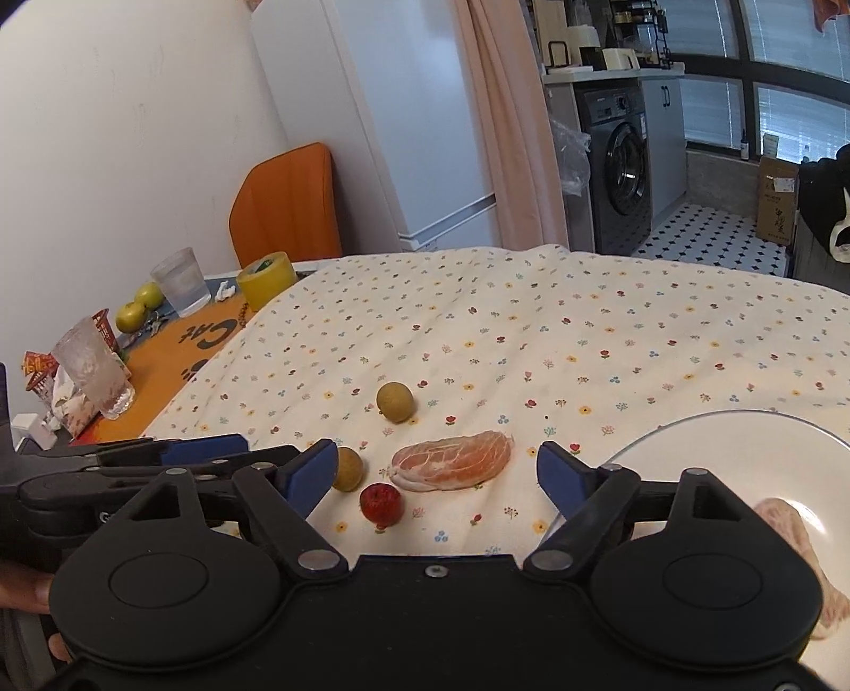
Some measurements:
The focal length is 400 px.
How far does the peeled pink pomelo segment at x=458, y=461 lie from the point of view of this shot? 8 inches.
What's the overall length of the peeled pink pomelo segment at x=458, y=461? 3 inches.
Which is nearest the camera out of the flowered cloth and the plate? The plate.
